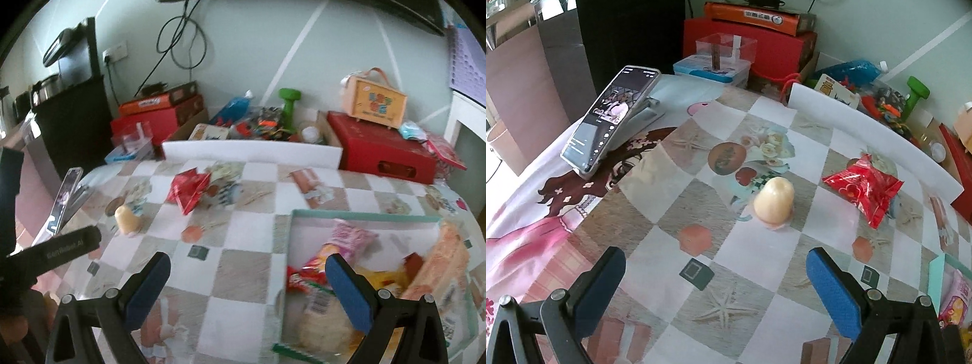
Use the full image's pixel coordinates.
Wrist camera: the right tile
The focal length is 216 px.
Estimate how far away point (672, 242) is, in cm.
18.6
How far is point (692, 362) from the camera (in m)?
0.126
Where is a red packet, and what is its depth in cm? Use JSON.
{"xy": [865, 186], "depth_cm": 18.0}
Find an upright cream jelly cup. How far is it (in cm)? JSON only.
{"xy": [774, 199], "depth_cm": 18.2}
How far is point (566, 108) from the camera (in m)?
0.564
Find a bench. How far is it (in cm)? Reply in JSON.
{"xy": [680, 343], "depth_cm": 13.6}
